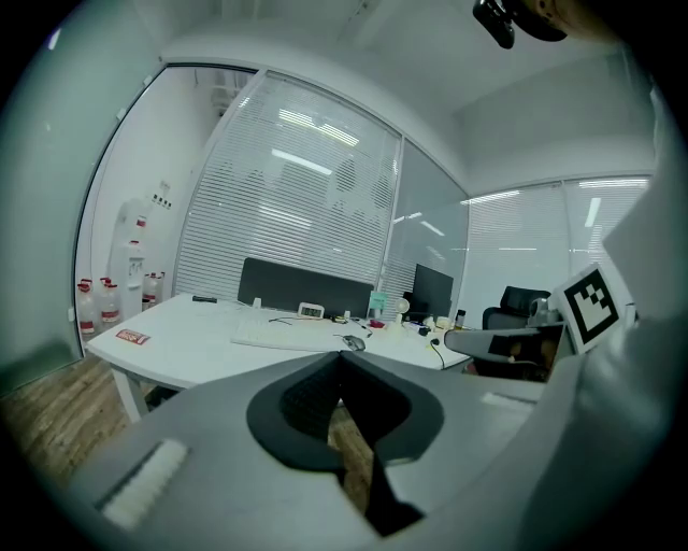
[INFO] the surface at (235,164) depth: 71 cm.
[INFO] the surface at (458,320) distance to camera: 113 cm.
[INFO] the surface at (230,188) distance from lens: 71 cm.
[INFO] the surface at (412,297) camera range: 108 cm.
[INFO] estimated 3D distance, the surface at (244,228) to the surface at (235,164): 39 cm.
